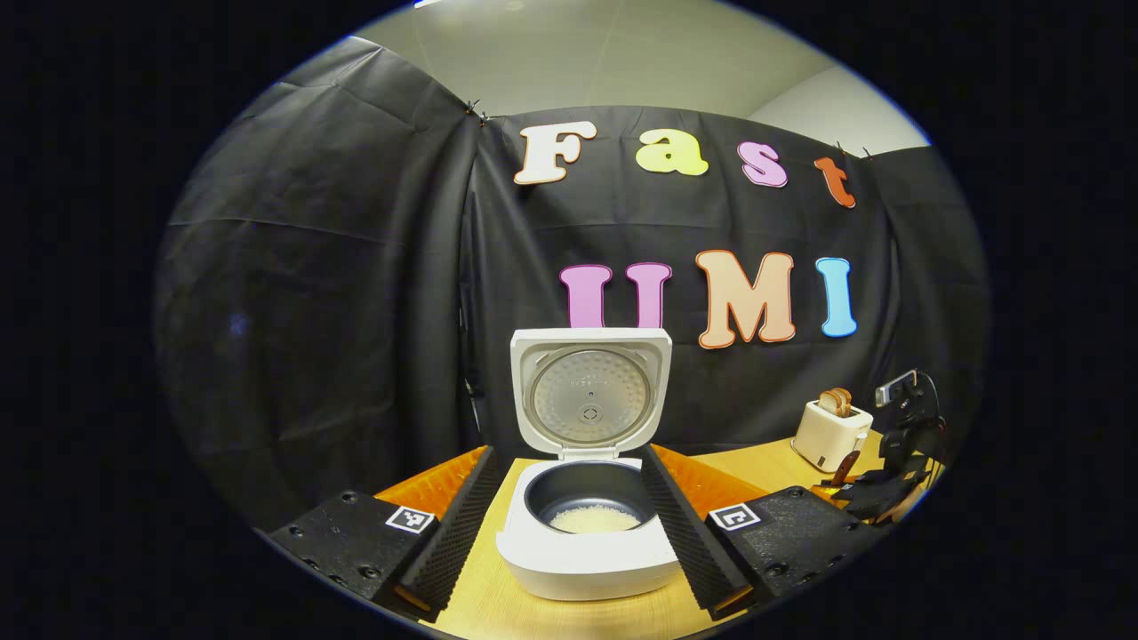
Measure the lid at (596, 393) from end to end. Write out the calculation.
Physical span ≈ 22.6 cm
Endpoints: (514, 393), (664, 393)
Span in the image = 664 − 514 = 150 px
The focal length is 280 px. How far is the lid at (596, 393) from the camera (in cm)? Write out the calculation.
Distance = focal length × physical span ÷ span in the image = 280 × 22.6 ÷ 150 = 42.2 cm
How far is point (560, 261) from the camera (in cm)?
81.3
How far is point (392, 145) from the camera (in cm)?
43.1
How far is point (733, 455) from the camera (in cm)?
60.8
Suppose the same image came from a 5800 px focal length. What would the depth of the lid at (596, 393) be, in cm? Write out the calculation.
Distance = focal length × physical span ÷ span in the image = 5800 × 22.6 ÷ 150 = 873.9 cm
